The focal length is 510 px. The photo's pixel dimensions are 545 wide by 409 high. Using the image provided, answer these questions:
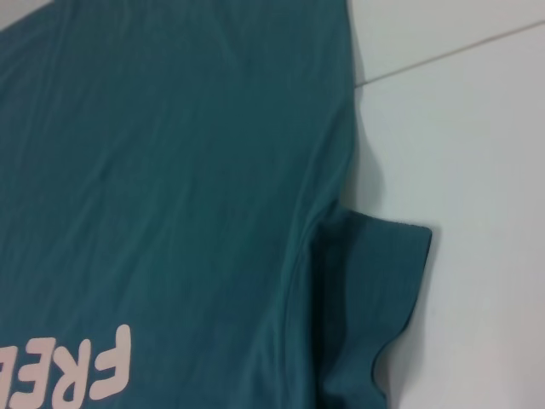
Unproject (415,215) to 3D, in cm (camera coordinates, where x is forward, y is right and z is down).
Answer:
(30.9, 8.3, 0.6)

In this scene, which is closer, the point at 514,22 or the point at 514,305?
the point at 514,305

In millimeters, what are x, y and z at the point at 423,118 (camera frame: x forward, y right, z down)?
(337, 95, -56)

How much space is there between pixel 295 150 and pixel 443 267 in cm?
13.8

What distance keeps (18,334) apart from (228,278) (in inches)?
7.76

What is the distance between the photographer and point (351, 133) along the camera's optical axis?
35.8cm

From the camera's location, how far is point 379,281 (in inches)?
11.78

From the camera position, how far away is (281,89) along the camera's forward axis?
0.409 meters

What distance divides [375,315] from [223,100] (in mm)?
232

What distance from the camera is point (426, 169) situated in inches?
12.58

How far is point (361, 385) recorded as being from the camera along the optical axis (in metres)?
0.276

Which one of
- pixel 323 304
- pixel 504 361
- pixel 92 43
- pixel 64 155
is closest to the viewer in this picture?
pixel 504 361

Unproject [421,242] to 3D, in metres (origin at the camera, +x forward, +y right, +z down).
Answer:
(0.299, 0.083, 0.021)

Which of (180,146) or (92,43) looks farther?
(92,43)

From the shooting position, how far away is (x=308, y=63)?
1.341 ft

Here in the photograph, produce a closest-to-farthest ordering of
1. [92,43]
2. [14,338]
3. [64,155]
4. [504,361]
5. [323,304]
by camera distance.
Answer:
[504,361], [323,304], [14,338], [64,155], [92,43]

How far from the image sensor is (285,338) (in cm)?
30.4

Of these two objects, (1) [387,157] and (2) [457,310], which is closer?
(2) [457,310]

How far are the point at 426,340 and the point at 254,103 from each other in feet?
0.757

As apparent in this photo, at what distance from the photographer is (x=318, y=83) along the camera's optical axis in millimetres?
394

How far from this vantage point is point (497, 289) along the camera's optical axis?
0.269 m

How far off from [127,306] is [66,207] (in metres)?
0.139

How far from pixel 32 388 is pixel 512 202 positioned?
352mm
